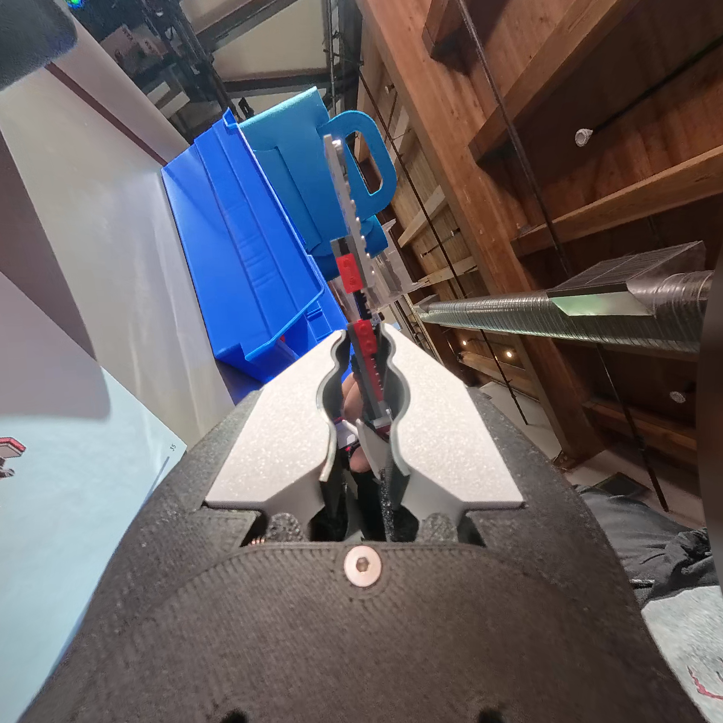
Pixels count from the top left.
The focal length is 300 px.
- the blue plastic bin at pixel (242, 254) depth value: 259 millimetres
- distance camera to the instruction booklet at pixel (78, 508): 98 millimetres
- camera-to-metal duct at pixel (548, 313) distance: 2715 millimetres
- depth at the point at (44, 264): 135 millimetres
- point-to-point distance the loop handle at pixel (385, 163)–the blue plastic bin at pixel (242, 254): 447 millimetres
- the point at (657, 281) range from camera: 1684 millimetres
